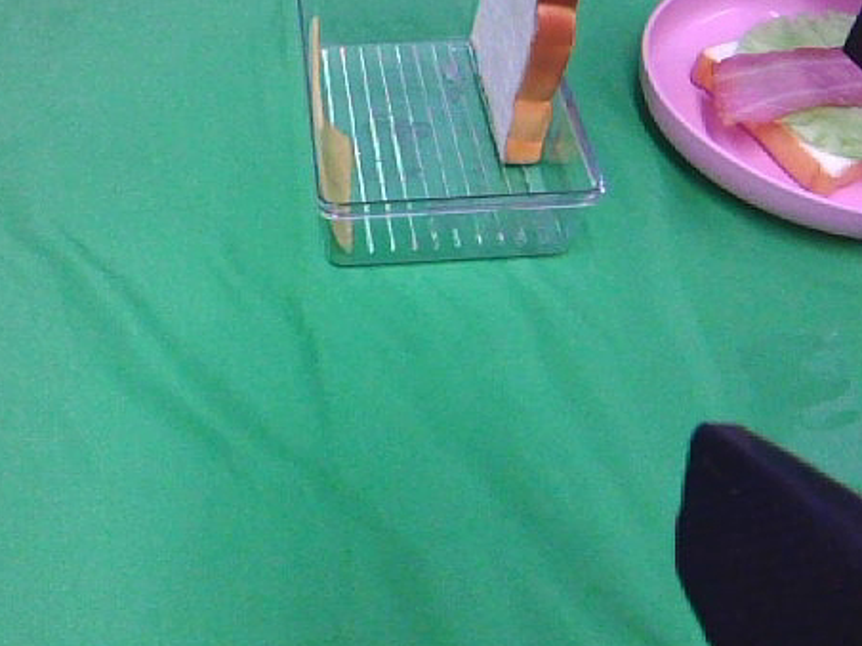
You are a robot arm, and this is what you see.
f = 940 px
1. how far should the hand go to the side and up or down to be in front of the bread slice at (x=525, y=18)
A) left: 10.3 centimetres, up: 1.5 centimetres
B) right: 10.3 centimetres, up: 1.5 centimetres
B
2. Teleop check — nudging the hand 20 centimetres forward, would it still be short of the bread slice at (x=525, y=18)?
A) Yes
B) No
A
